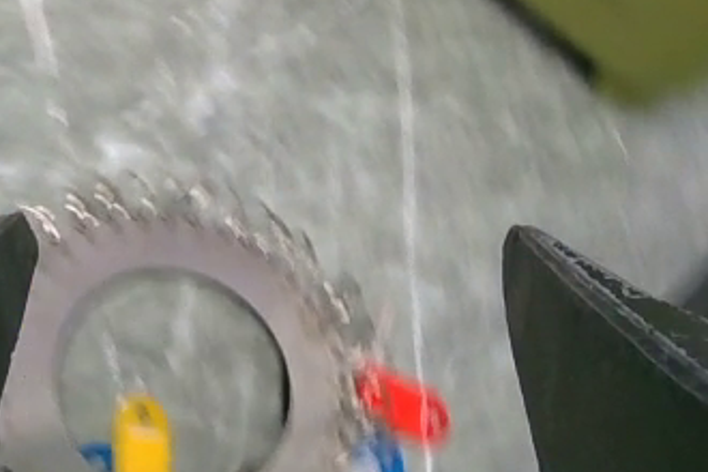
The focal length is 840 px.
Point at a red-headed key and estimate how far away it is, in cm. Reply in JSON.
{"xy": [402, 404], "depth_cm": 33.8}
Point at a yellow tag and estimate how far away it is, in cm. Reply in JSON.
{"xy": [140, 447], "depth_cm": 28.0}
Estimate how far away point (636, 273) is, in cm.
44.9
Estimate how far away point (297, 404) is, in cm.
31.9
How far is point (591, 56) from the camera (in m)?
0.511
